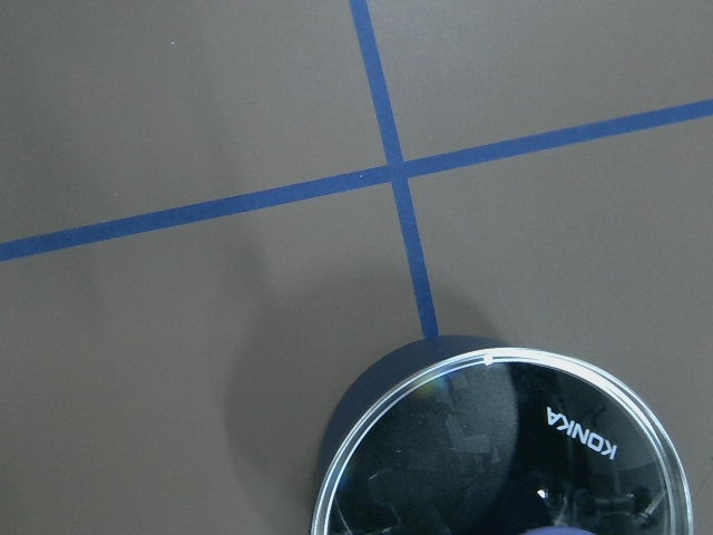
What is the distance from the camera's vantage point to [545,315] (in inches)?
12.68

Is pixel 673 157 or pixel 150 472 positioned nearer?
pixel 150 472

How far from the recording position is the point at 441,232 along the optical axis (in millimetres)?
315

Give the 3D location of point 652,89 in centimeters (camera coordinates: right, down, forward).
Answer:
(18.6, -11.3, 32.4)

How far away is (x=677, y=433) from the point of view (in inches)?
13.08

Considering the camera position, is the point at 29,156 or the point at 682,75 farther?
the point at 682,75

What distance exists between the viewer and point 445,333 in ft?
1.040

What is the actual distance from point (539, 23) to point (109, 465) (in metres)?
0.369

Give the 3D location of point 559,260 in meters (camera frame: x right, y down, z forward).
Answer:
(0.127, -0.006, 0.322)

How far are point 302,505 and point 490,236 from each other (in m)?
0.199

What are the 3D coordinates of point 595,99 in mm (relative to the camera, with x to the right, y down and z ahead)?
(149, -106, 321)

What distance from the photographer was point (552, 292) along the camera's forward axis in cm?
32.2

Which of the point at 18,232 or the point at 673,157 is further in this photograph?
the point at 673,157

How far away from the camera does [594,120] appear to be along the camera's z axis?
0.321 meters

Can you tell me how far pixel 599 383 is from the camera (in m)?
0.233

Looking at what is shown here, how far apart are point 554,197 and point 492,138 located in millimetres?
53

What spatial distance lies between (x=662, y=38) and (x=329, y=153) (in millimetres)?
223

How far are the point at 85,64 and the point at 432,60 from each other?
0.201 metres

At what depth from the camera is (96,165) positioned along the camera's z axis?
0.296m

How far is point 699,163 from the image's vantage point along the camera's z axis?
328mm

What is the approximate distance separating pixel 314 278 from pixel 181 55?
0.150 metres
